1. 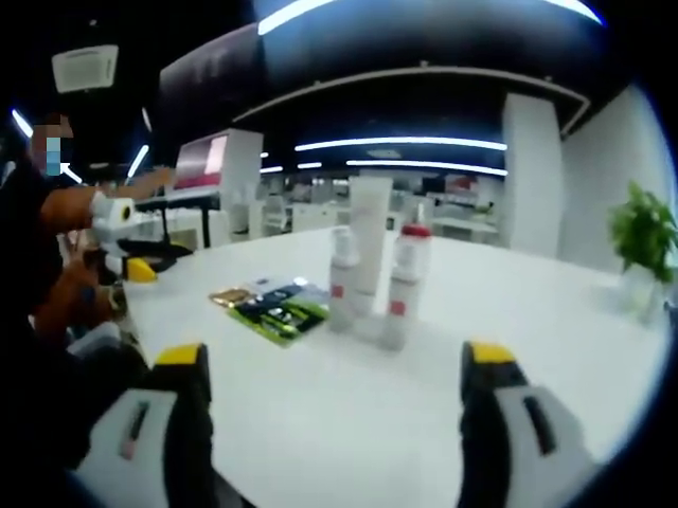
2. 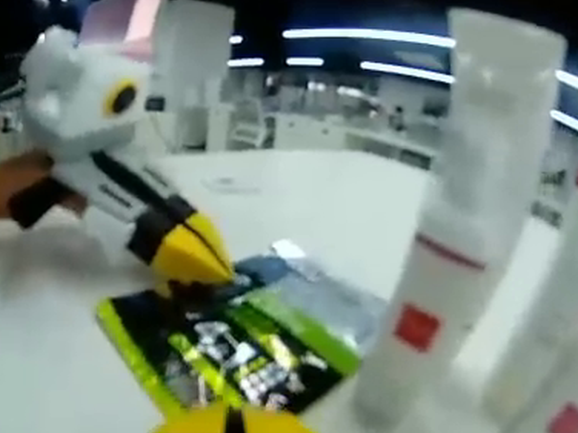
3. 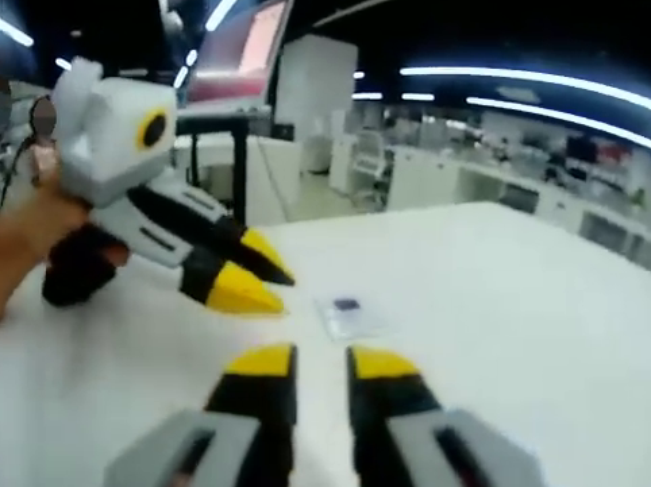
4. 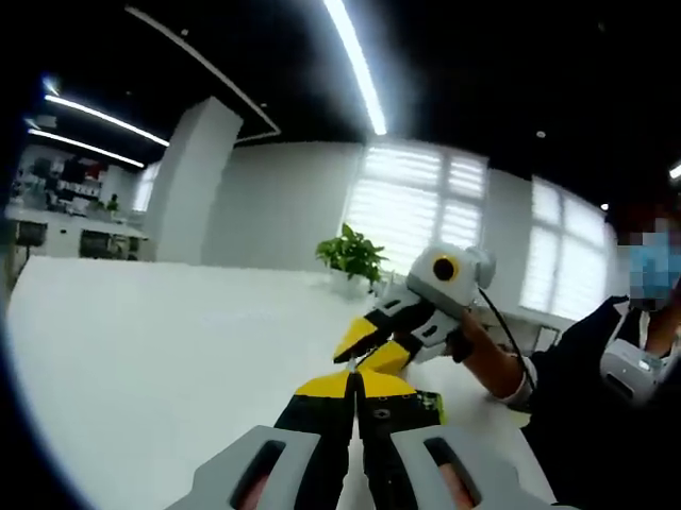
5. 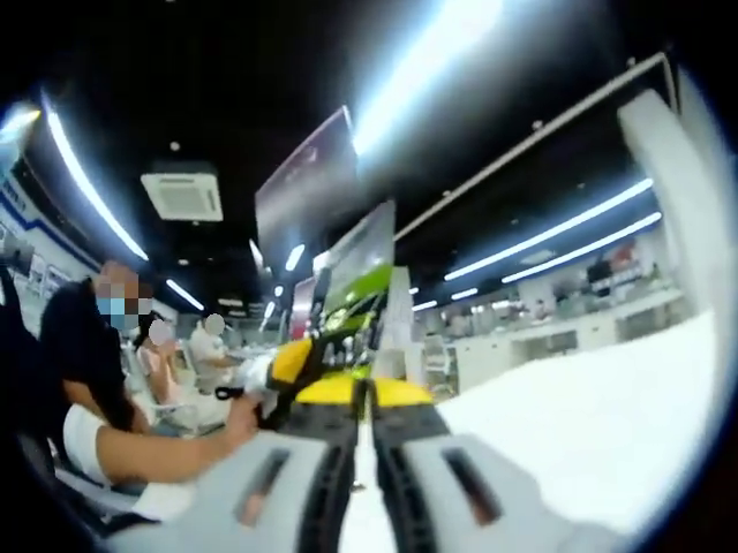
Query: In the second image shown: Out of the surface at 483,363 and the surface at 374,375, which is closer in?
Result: The surface at 374,375.
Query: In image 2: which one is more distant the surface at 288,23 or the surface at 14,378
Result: The surface at 288,23.
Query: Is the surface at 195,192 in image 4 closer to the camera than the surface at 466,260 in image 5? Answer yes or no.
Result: Yes.
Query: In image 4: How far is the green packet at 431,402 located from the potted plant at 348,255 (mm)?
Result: About 878 mm.
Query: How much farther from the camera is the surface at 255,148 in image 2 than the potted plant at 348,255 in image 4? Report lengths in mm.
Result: 2358 mm.
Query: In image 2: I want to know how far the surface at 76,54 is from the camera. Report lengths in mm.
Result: About 142 mm.
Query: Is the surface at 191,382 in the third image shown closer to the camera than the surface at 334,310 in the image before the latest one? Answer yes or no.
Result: Yes.
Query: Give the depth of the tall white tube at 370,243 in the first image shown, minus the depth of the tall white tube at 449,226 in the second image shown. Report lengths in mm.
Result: 189 mm.
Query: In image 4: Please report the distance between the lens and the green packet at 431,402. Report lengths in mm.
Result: About 287 mm.
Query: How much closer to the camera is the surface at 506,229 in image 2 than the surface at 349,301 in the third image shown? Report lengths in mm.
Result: 190 mm.
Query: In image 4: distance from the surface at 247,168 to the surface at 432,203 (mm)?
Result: About 2835 mm.
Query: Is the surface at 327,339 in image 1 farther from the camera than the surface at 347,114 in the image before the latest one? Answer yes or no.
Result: No.
